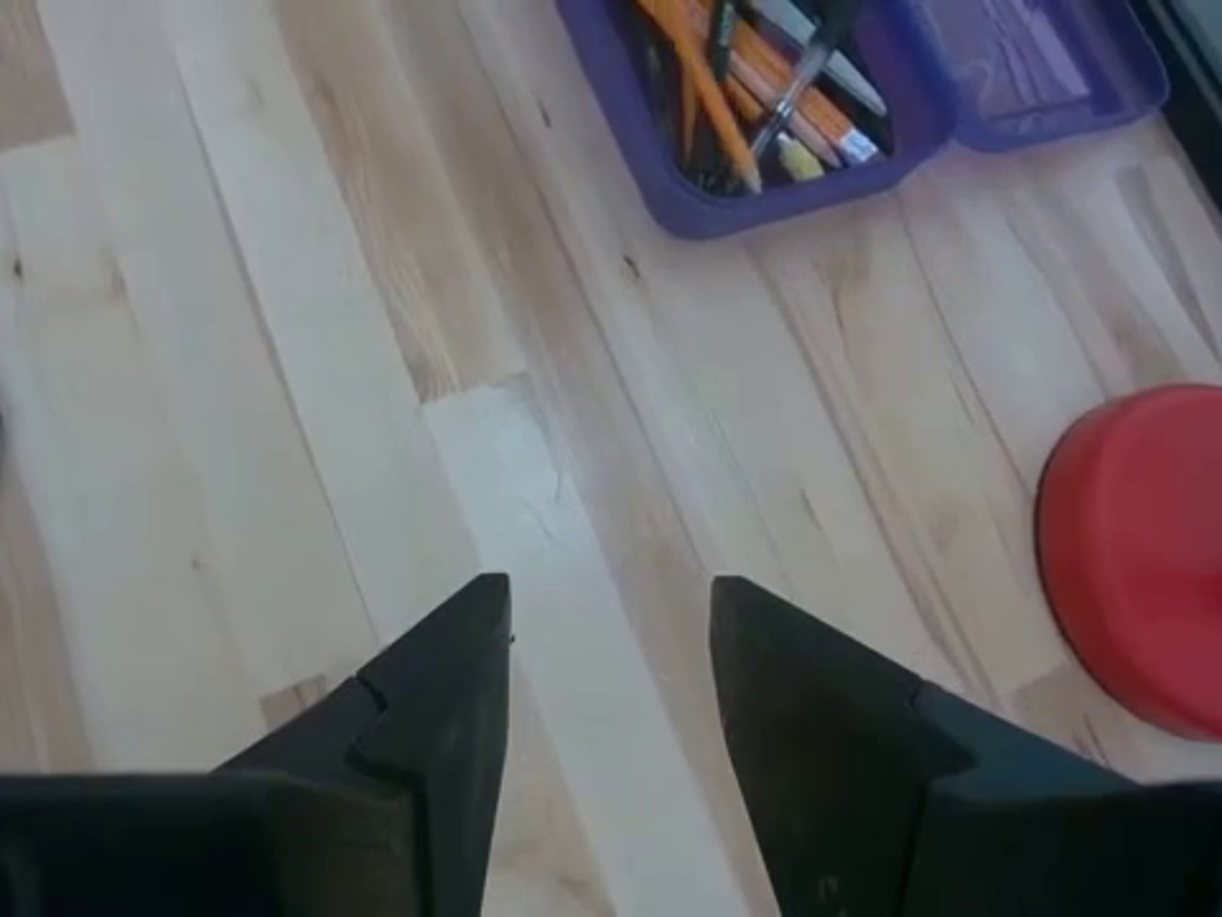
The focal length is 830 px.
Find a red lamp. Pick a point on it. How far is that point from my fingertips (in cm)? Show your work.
Where the fingertips would meet: at (613, 605), depth ≈ 10.9 cm
Red lamp: at (1190, 561), depth ≈ 32.2 cm
Forward = object depth - fingertip depth = 32.2 - 10.9 = 21.3 cm
Right of the fingertips ≈ 24.8 cm
Down from the fingertips ≈ 2.0 cm
Distance = √(forward² + right² + down²) = √(21.3² + 24.8² + 2.0²) = 32.8 cm
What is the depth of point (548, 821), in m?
0.284
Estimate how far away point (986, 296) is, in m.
0.367
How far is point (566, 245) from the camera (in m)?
0.338
